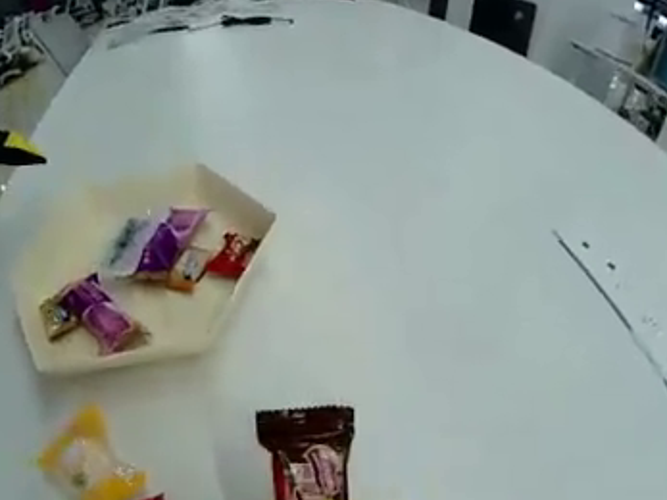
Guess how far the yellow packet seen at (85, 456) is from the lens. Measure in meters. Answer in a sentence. In camera coordinates, the yellow packet seen at (85, 456) has a depth of 0.166 m.
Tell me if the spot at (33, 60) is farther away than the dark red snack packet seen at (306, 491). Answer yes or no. Yes
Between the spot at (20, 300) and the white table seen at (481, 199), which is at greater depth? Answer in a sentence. As for the spot at (20, 300) and the white table seen at (481, 199), the farther away is the white table seen at (481, 199).
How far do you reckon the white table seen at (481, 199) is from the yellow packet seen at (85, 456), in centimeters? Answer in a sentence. Between the white table seen at (481, 199) and the yellow packet seen at (85, 456), the distance is 39.9 cm.
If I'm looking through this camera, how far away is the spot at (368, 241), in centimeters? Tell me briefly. The depth of the spot at (368, 241) is 33.4 cm.
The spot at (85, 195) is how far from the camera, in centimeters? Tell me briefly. The spot at (85, 195) is at a depth of 32.4 cm.
